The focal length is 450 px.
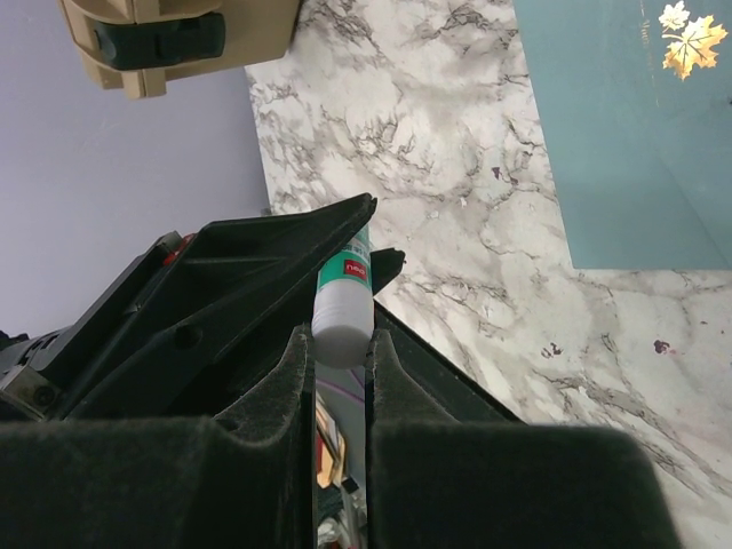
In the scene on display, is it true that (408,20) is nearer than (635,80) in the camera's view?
No

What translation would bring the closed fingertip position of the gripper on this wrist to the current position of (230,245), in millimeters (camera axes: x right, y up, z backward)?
(-53, 33, -41)

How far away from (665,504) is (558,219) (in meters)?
0.283

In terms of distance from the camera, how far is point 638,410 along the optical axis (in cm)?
28.5

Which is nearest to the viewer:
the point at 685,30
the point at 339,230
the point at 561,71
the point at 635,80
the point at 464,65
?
the point at 339,230

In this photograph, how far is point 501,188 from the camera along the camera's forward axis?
322 millimetres

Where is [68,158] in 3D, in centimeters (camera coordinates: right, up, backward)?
(-43.8, 17.4, -64.5)

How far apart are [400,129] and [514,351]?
21.6 centimetres

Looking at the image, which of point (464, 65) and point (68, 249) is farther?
point (68, 249)

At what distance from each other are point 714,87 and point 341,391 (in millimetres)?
700

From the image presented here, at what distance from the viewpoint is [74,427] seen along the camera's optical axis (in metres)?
0.033

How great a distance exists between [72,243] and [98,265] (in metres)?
0.054

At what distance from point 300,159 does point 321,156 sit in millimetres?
71

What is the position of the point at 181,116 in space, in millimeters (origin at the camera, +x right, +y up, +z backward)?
(-297, 255, -702)

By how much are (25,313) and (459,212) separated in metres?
0.712

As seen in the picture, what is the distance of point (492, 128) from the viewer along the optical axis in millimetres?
310

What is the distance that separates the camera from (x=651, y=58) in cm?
21.0

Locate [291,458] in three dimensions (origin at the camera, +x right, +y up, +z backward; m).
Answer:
(-0.011, -0.025, -0.061)

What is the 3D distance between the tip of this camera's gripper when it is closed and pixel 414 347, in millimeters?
375

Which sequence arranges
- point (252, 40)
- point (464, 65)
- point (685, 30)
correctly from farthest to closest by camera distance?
point (252, 40), point (464, 65), point (685, 30)

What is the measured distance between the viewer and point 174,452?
1.33 inches

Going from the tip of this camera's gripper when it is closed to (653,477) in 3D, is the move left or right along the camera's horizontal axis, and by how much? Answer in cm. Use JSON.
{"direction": "right", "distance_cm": 2.6}

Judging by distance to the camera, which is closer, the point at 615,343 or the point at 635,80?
the point at 635,80

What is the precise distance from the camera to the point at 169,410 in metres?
0.147

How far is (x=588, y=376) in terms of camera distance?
31.2 cm

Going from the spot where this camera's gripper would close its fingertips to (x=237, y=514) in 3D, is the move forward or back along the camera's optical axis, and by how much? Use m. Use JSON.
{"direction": "back", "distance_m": 0.100}

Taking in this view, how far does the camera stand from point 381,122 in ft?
1.387
